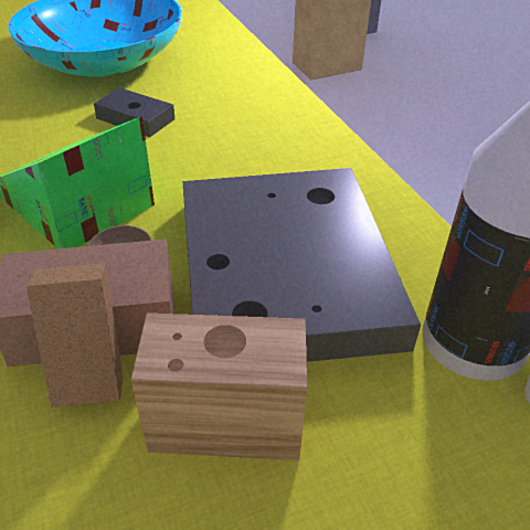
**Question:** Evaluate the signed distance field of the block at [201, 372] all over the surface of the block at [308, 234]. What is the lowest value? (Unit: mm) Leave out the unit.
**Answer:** 13

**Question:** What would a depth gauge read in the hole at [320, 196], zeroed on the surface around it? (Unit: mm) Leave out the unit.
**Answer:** 9

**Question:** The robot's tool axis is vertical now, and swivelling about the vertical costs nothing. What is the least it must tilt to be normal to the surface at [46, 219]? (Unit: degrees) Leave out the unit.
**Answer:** 90

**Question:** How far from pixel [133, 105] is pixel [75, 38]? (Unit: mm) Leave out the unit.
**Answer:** 212

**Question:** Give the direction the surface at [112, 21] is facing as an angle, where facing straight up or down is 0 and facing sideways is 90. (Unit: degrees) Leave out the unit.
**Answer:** 37

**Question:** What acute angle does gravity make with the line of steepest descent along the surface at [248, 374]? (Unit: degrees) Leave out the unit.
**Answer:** 90

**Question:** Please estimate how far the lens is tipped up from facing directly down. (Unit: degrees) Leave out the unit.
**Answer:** 47

